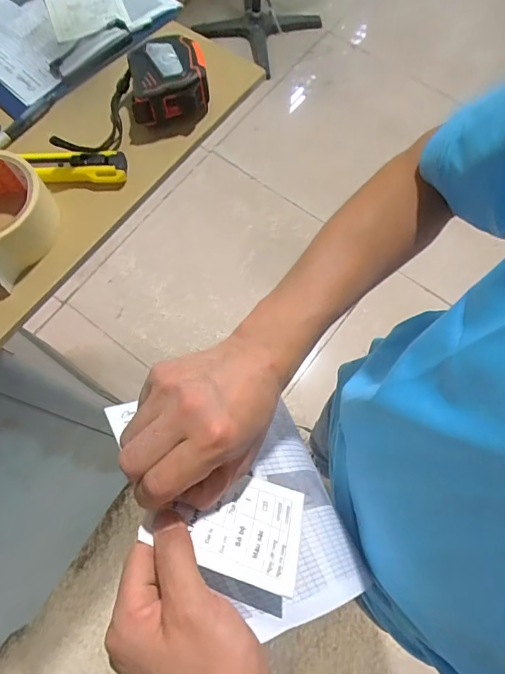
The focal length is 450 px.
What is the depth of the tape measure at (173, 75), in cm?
43.8
